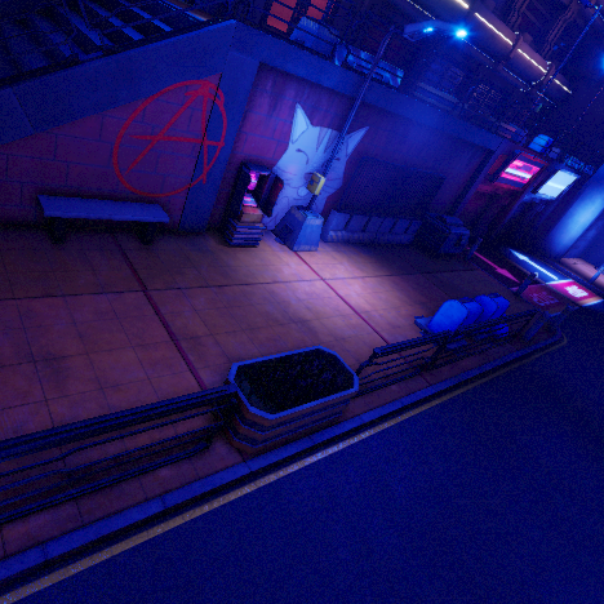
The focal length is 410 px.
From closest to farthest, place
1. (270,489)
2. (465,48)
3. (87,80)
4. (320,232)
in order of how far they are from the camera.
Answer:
(270,489)
(87,80)
(320,232)
(465,48)

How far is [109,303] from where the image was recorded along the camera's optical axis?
6950mm

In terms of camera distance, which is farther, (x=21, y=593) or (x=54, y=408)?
(x=54, y=408)

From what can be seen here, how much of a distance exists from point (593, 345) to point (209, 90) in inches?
640

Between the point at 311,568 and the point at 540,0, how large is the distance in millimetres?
29115

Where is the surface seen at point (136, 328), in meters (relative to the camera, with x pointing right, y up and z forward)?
(-2.82, -0.44, 6.76)

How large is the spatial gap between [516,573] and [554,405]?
5.98 meters

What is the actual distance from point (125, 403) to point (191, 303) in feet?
9.09

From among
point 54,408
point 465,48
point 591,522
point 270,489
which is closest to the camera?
point 54,408

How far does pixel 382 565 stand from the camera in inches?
218

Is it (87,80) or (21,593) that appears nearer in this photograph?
(21,593)

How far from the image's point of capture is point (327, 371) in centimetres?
669

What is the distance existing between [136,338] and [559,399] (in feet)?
36.0

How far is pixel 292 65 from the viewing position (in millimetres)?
9086

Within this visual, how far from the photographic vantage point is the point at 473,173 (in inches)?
697

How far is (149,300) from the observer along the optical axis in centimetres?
749

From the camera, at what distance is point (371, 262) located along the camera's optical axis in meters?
13.6

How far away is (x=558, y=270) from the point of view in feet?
82.3

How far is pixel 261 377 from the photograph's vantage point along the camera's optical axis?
5.78 meters

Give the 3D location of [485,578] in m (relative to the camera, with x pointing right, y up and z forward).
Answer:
(2.55, -3.88, 6.09)

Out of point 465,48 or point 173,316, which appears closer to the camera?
point 173,316

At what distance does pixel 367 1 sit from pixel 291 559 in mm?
18375

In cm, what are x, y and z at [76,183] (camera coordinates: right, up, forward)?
(-450, 236, 784)
